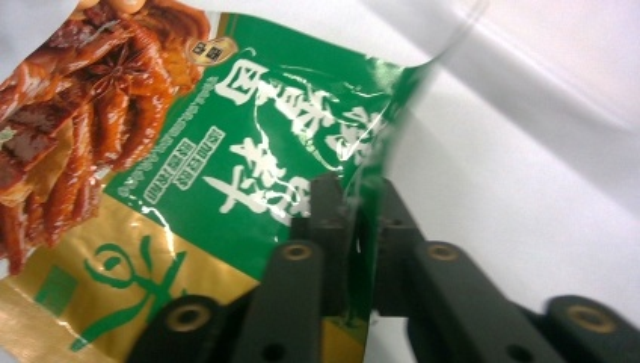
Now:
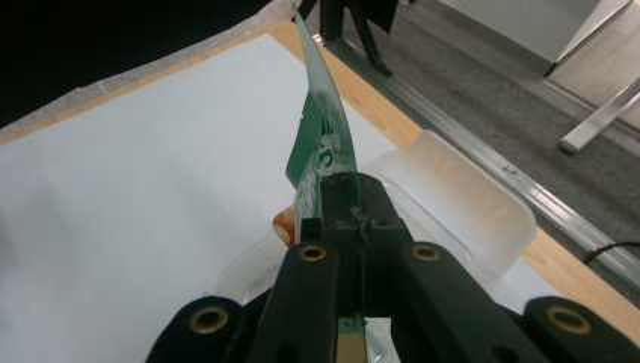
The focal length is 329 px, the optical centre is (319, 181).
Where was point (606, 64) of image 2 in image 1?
out of view
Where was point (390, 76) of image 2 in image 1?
out of view
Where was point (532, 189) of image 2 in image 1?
out of view
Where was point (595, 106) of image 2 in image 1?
out of view
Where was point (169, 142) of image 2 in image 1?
out of view
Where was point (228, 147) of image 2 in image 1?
out of view
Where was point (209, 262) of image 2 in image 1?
out of view
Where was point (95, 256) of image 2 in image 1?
out of view
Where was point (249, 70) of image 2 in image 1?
out of view
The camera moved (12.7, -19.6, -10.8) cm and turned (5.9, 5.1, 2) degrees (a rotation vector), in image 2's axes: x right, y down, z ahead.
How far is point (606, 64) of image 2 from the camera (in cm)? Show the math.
In image 1: out of view, so can't triangulate
Estimated depth ≈ 146.2 cm
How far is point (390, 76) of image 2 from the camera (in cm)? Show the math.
In image 1: out of view, so can't triangulate
Estimated depth ≈ 140.9 cm
